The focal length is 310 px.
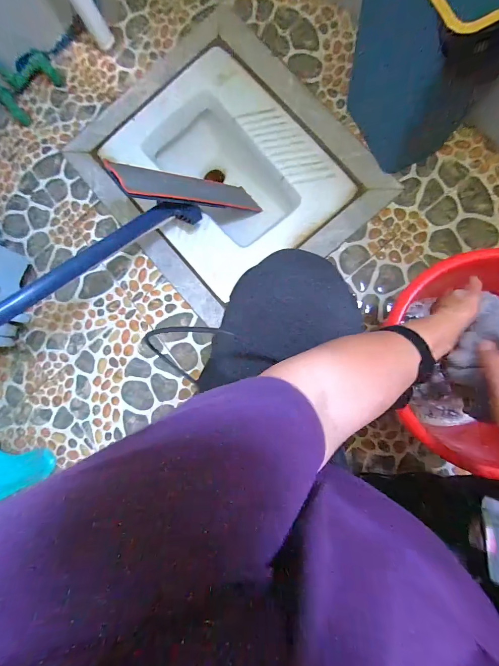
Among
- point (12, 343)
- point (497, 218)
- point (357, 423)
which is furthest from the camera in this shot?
point (12, 343)

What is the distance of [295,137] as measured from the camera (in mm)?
795

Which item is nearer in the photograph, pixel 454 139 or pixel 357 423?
pixel 357 423

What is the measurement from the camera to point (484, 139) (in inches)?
29.08

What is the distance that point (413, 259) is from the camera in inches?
28.96

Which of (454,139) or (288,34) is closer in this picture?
(454,139)

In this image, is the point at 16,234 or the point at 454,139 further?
the point at 16,234

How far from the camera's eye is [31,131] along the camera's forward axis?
36.67 inches

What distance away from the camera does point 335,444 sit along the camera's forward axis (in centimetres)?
24.9

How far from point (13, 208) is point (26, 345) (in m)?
0.414

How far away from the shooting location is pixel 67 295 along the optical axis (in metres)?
0.849

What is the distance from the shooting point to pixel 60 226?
0.880 meters

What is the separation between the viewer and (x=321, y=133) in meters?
0.807

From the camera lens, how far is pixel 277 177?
824 millimetres

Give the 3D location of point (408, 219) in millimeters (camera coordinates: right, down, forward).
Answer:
(392, -280, 753)

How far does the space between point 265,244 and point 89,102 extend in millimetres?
706

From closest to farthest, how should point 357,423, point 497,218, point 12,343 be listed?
point 357,423
point 497,218
point 12,343

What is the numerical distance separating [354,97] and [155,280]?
2.253 ft

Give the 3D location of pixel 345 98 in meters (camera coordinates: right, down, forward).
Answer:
(0.250, -0.609, 0.795)

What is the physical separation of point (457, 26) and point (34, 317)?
1056 millimetres

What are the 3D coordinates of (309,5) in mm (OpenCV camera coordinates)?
(165, -905, 845)

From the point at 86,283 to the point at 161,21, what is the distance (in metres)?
0.807

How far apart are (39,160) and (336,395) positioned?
1110mm
